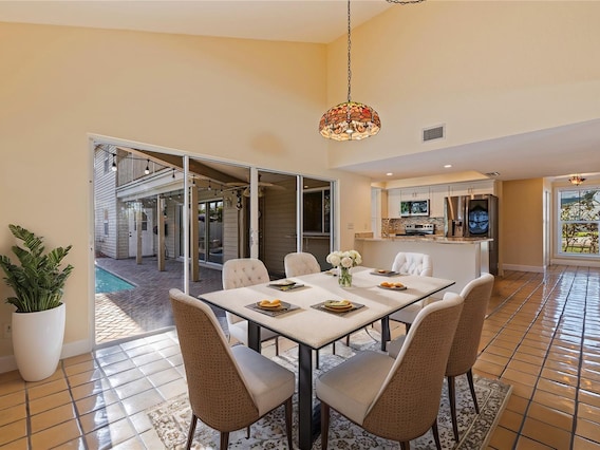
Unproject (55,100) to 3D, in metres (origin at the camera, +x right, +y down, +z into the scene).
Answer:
(-2.27, -1.15, 2.72)

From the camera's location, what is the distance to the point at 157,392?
7.28 ft

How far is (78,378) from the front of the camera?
2.42 metres

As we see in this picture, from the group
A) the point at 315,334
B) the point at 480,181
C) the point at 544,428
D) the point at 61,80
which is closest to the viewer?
the point at 315,334

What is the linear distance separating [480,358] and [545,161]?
372 centimetres

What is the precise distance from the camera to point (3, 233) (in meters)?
2.51

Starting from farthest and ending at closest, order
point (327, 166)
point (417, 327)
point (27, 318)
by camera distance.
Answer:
point (327, 166), point (27, 318), point (417, 327)

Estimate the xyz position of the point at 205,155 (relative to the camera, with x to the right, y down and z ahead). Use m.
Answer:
(-1.20, -0.88, 3.71)

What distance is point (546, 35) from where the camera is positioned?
3034mm

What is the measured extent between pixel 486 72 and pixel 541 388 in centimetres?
337

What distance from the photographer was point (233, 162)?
399 centimetres

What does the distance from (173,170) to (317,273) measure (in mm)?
2385

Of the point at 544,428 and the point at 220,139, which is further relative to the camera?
the point at 220,139

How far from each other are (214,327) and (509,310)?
4.48m

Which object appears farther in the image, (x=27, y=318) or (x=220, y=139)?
(x=220, y=139)

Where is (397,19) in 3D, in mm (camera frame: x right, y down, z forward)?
(1476, -3099, 4333)

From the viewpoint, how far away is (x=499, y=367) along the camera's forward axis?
2519 mm

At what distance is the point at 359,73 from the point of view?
15.9ft

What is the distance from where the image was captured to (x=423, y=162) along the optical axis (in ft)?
15.4

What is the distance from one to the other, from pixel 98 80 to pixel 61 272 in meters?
1.91

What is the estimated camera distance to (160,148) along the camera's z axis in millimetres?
3335

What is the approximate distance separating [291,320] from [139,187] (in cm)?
352
